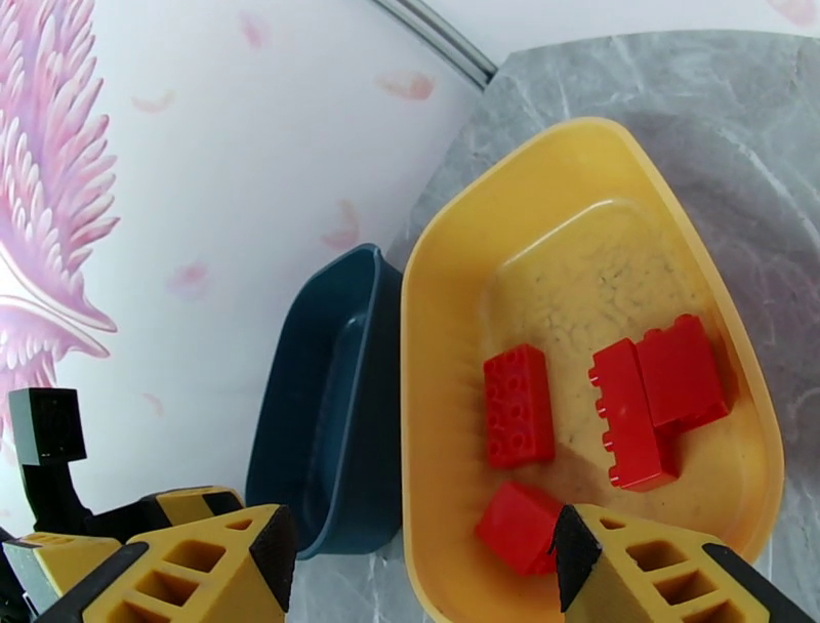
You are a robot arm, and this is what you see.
I'm wondering whether the red block located at (517,390) is less wide than 60 mm. Format: JSON
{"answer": true}

need distance the dark teal dish located at (328,435) to the red lego located at (679,368)
In millimeters, please. Format: JSON
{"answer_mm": 317}

